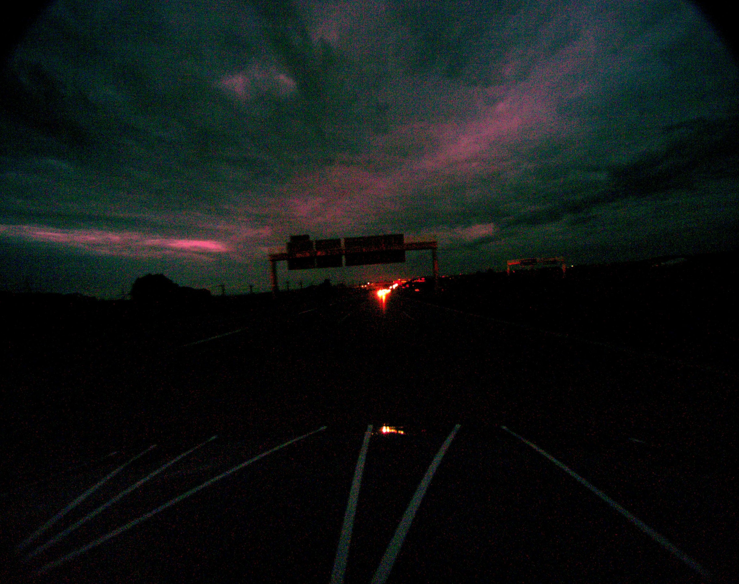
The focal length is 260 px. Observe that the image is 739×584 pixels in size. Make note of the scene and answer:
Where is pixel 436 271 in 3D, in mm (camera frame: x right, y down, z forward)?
(9364, -3356, 37329)

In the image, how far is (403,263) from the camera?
127 ft

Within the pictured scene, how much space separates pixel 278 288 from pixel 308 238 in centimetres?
882

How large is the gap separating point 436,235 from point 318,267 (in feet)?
59.8

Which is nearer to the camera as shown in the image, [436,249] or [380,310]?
[380,310]

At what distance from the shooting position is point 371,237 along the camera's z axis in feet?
117

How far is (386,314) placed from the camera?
1814cm

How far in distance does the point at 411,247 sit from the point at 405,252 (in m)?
1.68

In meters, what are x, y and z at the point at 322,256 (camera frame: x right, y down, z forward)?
(-7.32, -5.73, 39.14)

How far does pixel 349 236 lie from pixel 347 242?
97 centimetres

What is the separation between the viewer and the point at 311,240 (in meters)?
39.6

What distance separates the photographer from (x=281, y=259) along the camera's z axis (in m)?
38.8

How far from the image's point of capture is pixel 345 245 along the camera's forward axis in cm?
3909

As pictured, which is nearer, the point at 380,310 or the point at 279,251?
the point at 380,310

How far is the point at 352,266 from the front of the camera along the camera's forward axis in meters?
39.4

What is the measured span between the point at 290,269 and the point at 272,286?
11.9 feet

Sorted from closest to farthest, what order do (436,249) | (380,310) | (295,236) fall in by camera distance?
(380,310) → (436,249) → (295,236)

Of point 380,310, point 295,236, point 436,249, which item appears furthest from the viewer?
point 295,236

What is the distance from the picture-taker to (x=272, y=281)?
39003 mm

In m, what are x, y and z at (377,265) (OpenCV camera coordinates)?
(0.99, -4.72, 42.36)

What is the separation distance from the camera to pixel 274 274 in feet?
128

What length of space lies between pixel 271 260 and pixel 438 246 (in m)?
24.6

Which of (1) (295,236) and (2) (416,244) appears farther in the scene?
(1) (295,236)
